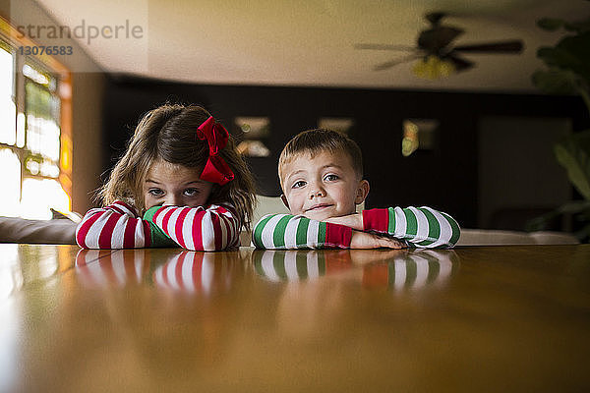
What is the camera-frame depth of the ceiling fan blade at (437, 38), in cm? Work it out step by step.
Edge pixels: (416, 42), (464, 31)
Actual size across the view ≈ 34.2 cm
Size in the image = √((464 - 416)² + (42 - 31)²) = 49 px
Focal length ≈ 480 px
Distance = focal length · actual size / size in the image = 480 · 34.2 / 49 = 335.0 cm
